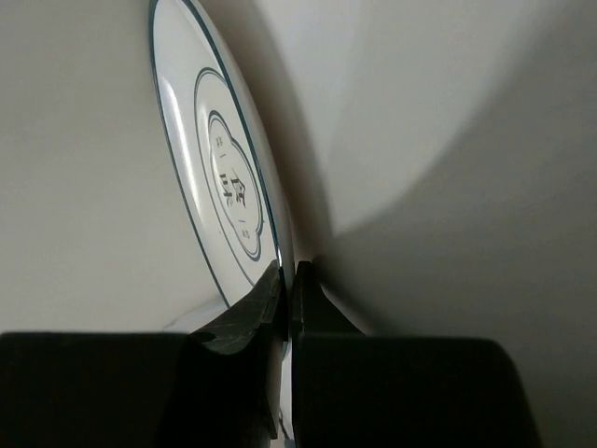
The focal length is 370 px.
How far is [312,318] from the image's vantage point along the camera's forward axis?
0.282ft

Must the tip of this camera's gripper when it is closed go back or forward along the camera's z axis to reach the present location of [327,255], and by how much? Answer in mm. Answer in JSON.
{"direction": "back", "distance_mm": 27}

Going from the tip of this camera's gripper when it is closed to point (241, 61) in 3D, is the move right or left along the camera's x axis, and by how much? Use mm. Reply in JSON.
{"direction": "left", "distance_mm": 18}

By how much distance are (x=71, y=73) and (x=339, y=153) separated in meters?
0.19

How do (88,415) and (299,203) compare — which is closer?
(88,415)

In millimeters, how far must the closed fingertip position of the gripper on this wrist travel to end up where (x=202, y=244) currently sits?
128

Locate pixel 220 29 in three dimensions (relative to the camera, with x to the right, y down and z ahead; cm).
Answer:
(-3.4, -7.5, 14.1)

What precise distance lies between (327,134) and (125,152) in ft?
0.78

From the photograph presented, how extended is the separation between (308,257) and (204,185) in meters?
0.11

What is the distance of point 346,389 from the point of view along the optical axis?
0.100 feet

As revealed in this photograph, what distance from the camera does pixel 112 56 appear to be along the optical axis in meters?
0.20

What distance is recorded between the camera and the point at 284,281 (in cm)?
11.8

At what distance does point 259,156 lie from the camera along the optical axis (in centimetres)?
11.7

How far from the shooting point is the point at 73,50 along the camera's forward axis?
190 millimetres

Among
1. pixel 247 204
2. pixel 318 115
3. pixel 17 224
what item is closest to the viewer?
pixel 318 115

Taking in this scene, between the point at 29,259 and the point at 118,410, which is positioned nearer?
the point at 118,410

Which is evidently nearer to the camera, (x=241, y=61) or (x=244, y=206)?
(x=241, y=61)

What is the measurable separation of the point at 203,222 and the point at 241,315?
0.540 ft

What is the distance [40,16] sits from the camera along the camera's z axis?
0.555 feet

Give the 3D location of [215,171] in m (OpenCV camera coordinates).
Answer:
(-0.050, -0.027, 0.200)

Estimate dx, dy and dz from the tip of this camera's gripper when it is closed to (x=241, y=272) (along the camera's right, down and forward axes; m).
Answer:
(-0.034, 0.012, 0.073)

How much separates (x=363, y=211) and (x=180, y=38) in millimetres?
140

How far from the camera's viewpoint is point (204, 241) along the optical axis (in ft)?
0.83

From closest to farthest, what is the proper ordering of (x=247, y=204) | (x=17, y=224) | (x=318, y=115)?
(x=318, y=115), (x=247, y=204), (x=17, y=224)

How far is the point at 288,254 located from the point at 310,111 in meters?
0.05

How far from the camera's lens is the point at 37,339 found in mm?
34

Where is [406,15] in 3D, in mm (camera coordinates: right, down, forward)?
(17, -35, 61)
